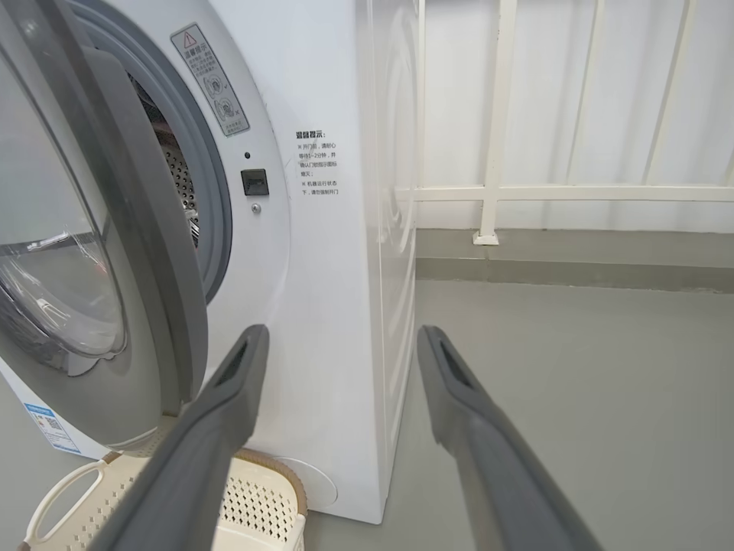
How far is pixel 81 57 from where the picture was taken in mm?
153

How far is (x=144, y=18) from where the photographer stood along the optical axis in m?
0.284

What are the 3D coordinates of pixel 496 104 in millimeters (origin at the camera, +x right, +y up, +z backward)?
(347, 462, -1091)

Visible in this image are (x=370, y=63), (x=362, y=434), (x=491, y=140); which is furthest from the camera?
(x=491, y=140)

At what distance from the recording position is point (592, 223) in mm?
1313

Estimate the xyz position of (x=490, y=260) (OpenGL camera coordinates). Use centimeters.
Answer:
(35.7, 4.1, -114.8)

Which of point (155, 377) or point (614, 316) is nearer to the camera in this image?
point (155, 377)

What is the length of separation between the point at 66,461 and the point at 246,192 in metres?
0.663

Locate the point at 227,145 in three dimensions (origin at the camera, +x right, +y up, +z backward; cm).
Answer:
(-11.8, 10.9, -31.5)

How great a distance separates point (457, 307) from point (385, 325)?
0.678 meters

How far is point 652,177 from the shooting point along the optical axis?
112.5cm

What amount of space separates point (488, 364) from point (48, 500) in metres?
0.776

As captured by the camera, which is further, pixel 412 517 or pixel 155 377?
pixel 412 517

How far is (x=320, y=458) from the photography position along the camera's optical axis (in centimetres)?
44.3

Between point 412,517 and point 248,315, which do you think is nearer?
point 248,315

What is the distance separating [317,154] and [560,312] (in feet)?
2.984

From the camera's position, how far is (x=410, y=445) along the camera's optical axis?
0.634 m

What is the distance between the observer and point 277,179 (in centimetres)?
31.6

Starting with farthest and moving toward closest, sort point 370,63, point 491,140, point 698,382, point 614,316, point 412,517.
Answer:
point 491,140 > point 614,316 > point 698,382 > point 412,517 > point 370,63

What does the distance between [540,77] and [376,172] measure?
3.493ft

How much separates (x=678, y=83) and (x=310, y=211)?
1.167m

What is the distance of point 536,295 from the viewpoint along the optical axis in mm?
1081

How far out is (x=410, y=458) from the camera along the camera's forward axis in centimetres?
60.7
